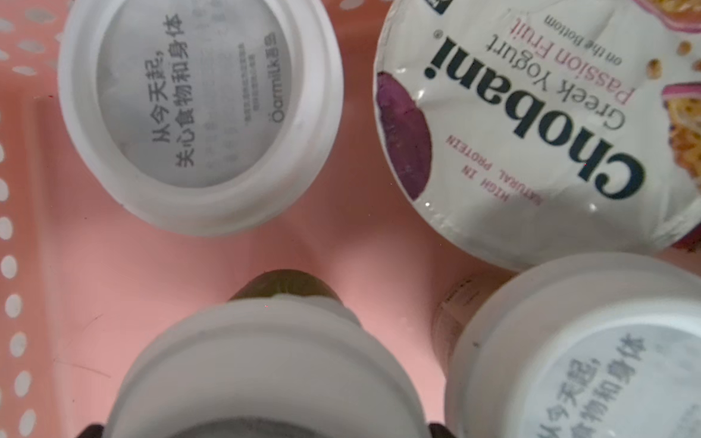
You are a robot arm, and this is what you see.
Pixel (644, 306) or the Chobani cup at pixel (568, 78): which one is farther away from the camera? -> Chobani cup at pixel (568, 78)
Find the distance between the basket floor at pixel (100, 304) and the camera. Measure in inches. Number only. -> 6.3
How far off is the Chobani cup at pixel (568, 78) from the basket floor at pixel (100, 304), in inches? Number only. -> 7.3
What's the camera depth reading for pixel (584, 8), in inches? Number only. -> 4.8
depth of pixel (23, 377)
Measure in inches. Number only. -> 5.5
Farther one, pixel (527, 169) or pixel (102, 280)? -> pixel (102, 280)
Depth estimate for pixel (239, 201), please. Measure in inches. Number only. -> 3.6
